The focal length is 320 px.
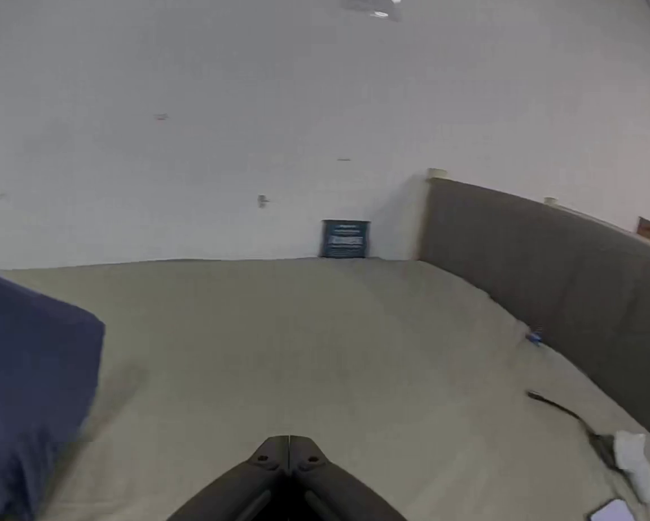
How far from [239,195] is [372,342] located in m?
0.680

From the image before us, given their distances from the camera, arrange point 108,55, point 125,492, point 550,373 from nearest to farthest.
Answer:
point 125,492, point 550,373, point 108,55

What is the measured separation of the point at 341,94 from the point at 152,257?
0.852 meters

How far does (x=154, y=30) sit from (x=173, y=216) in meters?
0.643

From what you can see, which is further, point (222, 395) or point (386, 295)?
point (386, 295)

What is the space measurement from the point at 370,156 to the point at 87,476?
1.154 metres

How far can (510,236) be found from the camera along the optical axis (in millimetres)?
738

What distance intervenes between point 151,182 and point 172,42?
471 millimetres

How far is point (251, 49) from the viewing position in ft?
2.906

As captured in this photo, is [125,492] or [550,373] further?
[550,373]

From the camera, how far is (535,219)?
2.180 ft

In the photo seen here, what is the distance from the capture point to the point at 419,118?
111.7 cm

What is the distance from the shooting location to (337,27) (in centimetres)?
93.5

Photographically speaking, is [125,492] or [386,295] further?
[386,295]

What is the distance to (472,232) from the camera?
883mm

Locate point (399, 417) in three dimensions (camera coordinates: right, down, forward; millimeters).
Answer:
(110, 218, 410)

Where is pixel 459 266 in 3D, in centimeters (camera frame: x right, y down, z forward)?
(41.1, 1.1, 93.4)

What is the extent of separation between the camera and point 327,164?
3.547ft

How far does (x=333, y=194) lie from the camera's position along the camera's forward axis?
3.669 feet

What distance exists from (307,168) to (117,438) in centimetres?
95.3

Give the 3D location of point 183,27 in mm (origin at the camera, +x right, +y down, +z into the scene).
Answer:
(-425, -765, 794)

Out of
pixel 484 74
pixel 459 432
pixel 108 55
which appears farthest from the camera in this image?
pixel 484 74

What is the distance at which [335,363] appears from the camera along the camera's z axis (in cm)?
52.2
